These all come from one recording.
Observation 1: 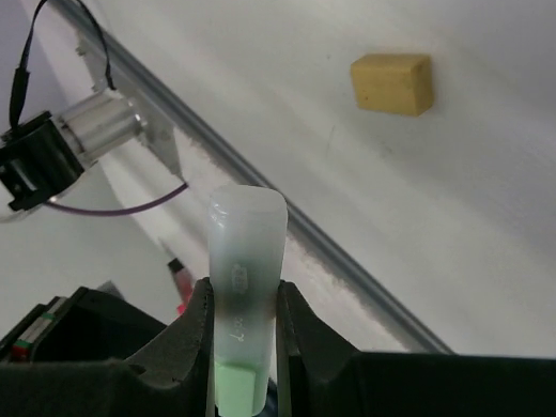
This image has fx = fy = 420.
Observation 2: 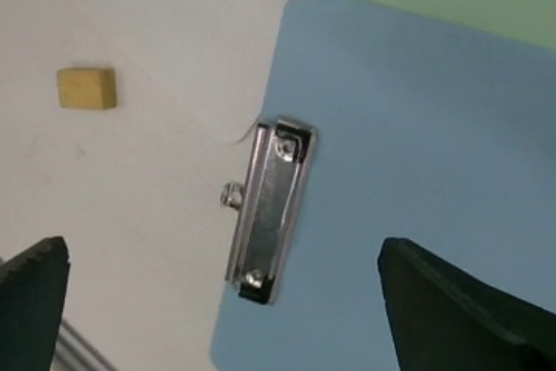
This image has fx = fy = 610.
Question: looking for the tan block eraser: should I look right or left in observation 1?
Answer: Right.

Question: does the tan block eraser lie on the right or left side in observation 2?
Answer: Left.

